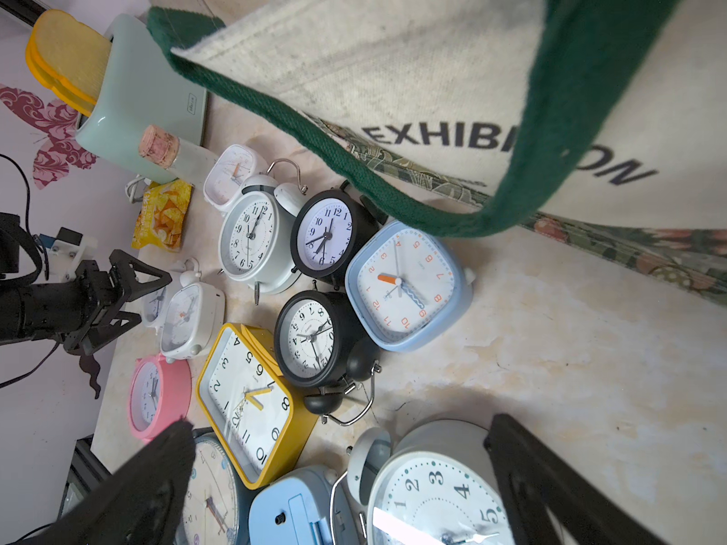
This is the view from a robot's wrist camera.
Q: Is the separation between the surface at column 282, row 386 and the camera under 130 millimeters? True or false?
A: false
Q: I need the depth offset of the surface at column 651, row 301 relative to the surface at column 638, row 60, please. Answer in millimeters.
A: 149
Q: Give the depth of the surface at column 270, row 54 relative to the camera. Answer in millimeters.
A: 97
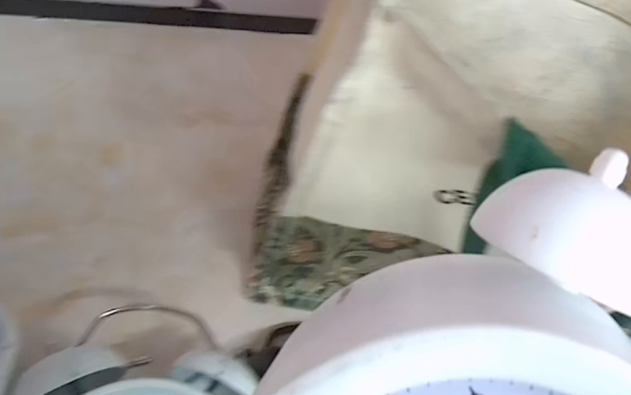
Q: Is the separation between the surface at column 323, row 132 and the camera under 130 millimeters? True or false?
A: false
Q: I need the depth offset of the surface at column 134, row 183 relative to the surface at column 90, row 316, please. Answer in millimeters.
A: 62
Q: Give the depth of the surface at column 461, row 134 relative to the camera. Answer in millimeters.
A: 249
